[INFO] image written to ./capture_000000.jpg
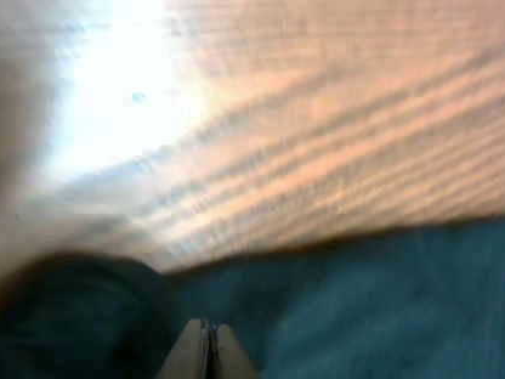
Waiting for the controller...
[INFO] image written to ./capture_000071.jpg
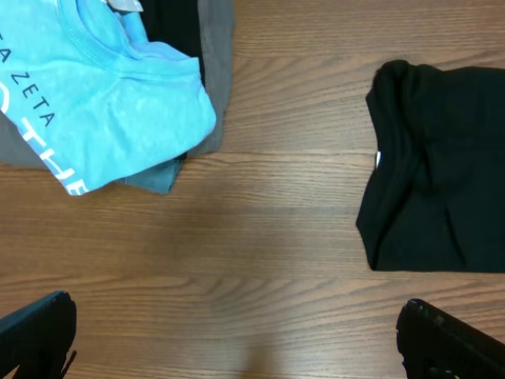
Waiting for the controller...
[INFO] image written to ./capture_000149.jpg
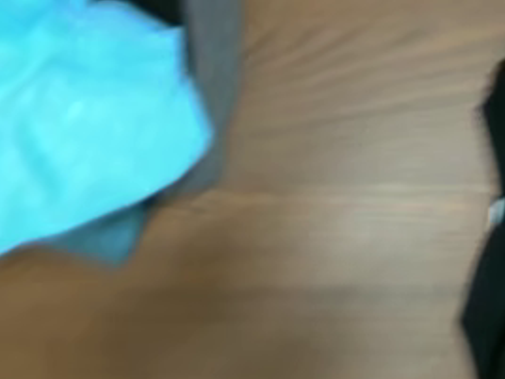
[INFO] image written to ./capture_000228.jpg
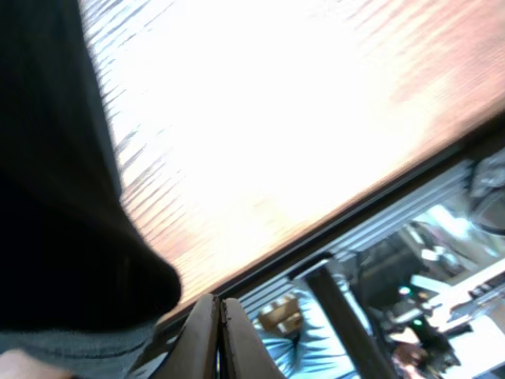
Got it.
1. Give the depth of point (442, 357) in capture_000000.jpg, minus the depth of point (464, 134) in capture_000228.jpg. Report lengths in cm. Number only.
-5.5
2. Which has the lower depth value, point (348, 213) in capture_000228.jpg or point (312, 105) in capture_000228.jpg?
point (312, 105) in capture_000228.jpg
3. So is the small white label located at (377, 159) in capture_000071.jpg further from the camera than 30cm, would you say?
yep
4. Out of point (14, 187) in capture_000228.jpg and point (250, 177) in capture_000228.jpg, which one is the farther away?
point (250, 177) in capture_000228.jpg
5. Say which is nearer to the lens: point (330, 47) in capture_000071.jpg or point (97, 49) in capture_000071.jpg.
point (97, 49) in capture_000071.jpg
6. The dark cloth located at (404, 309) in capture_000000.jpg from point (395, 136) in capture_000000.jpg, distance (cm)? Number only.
8.8
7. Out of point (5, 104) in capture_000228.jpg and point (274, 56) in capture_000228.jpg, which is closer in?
point (5, 104) in capture_000228.jpg
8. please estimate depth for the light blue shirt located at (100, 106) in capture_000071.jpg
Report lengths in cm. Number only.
31.6
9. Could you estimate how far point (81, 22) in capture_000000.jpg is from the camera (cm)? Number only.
10.9
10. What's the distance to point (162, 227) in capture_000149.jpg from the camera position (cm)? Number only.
45.9
